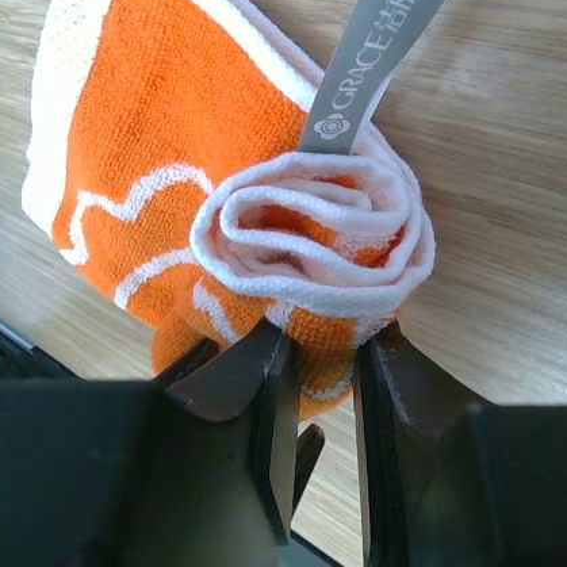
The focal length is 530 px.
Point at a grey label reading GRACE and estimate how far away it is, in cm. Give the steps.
Pixel: (376, 39)
Edge pixels: (352, 14), (413, 44)
Apparent size = √((413 - 352)² + (44 - 14)²) = 68 px
Real size ≈ 1.3 cm
Depth = focal length × real size / apparent size = 530 × 1.3 / 68 = 10.1 cm
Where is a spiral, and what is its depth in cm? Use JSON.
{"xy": [315, 236], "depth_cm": 11.3}
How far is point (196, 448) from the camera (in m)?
0.046
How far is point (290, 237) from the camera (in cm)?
11.0
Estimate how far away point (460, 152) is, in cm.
12.1
